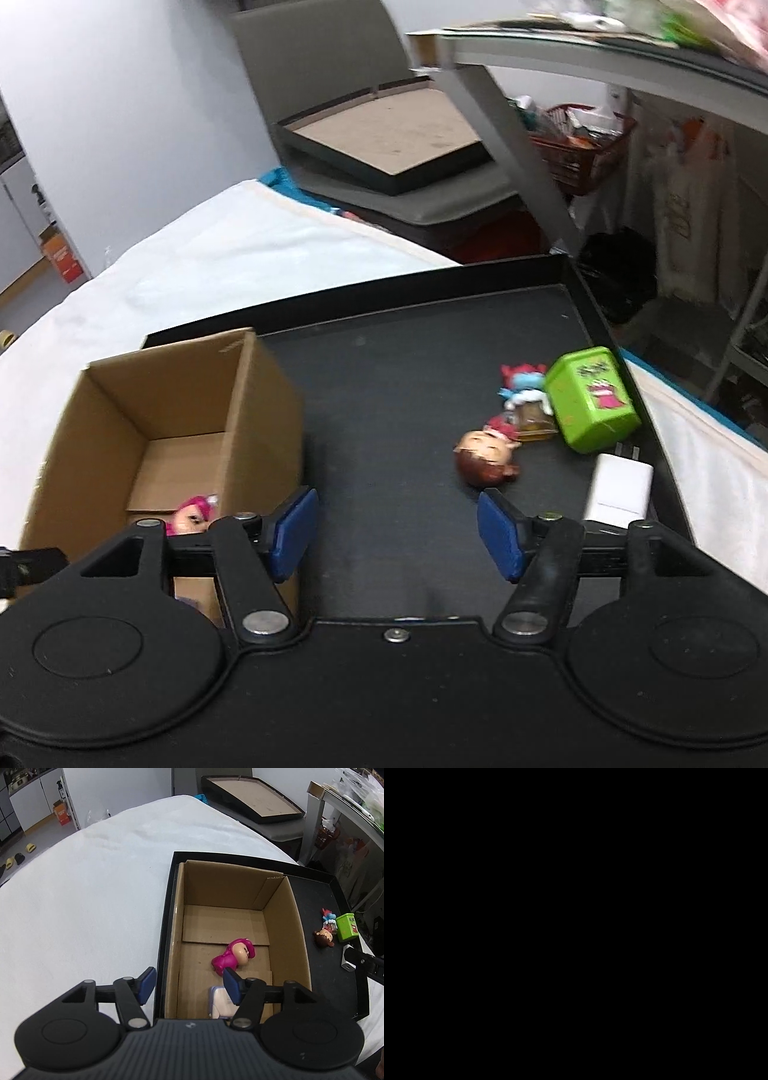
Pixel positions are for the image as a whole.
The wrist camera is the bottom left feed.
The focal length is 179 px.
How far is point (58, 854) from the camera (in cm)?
40.6
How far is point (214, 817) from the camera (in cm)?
47.6
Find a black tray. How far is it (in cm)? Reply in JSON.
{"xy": [319, 902], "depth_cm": 32.9}
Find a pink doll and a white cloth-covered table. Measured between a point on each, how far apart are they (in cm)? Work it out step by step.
Pink doll: pixel (231, 955), depth ≈ 23.5 cm
White cloth-covered table: pixel (84, 902), depth ≈ 31.7 cm
Difference in the image plane ≈ 28.6 cm
Depth difference = 31.7 - 23.5 = 8.2 cm
Straight-line distance = sqrt(difference in the image plane^2 + depth difference^2) = sqrt(28.6^2 + 8.2^2) = 29.8 cm
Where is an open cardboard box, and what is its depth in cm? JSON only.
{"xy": [283, 921], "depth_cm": 22.6}
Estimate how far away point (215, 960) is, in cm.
23.7
